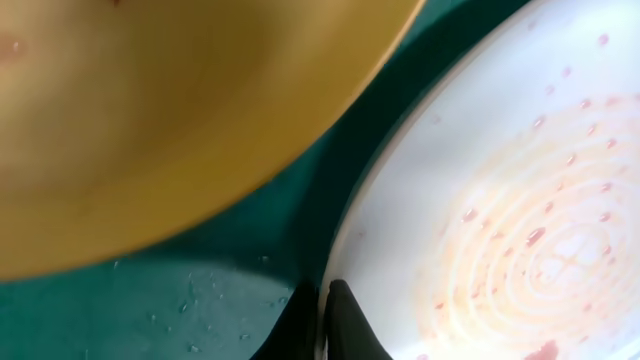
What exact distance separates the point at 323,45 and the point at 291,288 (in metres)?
0.071

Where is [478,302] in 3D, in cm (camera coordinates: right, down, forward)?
(5.4, 4.2, 11.0)

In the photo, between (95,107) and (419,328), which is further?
(419,328)

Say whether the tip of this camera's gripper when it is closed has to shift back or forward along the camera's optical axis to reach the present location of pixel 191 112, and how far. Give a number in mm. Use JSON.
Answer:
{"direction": "back", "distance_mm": 24}

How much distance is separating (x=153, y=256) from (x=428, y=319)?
0.291 feet

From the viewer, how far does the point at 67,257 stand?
2.48 inches

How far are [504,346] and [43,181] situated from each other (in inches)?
6.02

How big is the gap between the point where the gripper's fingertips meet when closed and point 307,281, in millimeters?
7

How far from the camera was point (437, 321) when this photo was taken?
0.110 m

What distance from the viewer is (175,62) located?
0.223 ft

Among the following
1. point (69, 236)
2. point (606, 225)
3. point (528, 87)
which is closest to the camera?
point (69, 236)

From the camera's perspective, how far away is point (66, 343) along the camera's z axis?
0.308ft

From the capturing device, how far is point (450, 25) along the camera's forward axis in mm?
79

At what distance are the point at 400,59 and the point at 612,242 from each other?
0.336 ft

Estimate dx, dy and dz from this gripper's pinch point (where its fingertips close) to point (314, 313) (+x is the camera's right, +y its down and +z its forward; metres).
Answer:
(-0.001, -0.001, -0.015)

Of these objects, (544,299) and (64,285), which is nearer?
(64,285)

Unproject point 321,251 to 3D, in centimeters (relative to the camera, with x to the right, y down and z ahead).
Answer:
(0.0, 2.1, 9.6)

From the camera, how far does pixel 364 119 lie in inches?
3.26

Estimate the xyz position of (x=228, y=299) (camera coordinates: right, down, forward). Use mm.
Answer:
(-28, 36, 97)

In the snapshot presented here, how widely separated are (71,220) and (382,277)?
0.081 metres

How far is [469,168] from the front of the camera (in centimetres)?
9.1

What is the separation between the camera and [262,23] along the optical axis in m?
0.066

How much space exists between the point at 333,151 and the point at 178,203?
0.129ft

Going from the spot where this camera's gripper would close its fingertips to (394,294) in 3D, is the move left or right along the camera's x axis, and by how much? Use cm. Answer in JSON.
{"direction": "right", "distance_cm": 2.4}

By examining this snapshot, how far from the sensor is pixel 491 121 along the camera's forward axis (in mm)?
88

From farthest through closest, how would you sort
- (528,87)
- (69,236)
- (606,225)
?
(606,225) → (528,87) → (69,236)

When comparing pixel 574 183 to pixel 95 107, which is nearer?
pixel 95 107
